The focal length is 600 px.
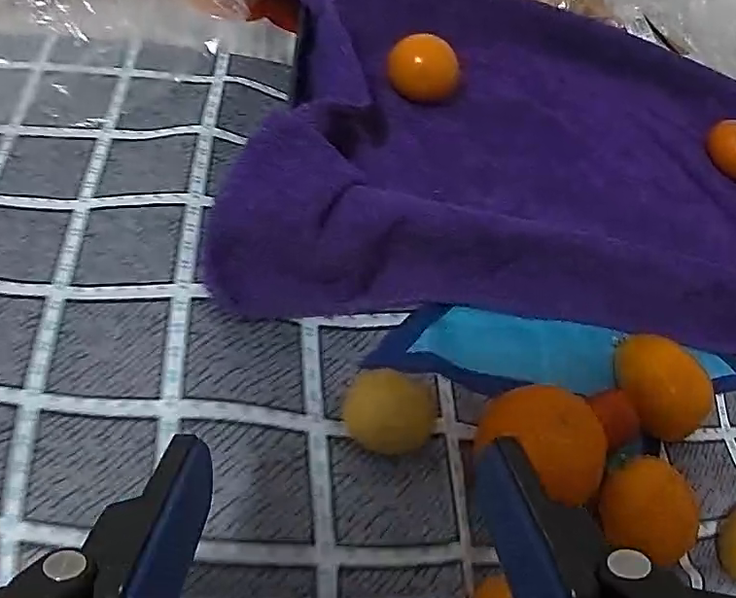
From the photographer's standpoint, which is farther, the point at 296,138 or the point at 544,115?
the point at 544,115

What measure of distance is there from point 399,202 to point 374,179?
55 millimetres

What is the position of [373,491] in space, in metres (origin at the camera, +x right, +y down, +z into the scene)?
(0.002, 0.054, 0.161)

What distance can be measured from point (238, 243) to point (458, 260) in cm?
7.1

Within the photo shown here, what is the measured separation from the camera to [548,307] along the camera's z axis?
0.682 ft

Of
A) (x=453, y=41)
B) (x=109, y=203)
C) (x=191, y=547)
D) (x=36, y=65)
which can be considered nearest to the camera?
(x=191, y=547)

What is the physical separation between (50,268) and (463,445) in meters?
0.145

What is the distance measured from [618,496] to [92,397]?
0.156m

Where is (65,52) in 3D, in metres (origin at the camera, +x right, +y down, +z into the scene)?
(-0.139, -0.114, 0.234)

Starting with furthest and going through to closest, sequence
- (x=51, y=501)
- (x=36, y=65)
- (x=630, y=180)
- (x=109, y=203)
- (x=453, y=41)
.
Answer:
(x=453, y=41), (x=630, y=180), (x=36, y=65), (x=109, y=203), (x=51, y=501)

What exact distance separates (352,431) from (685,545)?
0.357 ft

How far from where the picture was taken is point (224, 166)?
0.705 ft

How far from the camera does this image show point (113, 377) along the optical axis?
0.161m

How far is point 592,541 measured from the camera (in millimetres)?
81

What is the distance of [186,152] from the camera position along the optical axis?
0.216m

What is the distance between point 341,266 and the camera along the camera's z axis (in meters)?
0.178

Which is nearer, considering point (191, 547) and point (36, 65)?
point (191, 547)

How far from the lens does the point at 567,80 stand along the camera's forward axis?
33.1 centimetres

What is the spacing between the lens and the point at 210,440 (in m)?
0.156

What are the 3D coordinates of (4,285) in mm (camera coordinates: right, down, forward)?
(-118, -4, 170)

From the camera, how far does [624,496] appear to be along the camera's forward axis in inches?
6.24

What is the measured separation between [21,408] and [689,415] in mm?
211

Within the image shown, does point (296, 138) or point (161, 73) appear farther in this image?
point (161, 73)
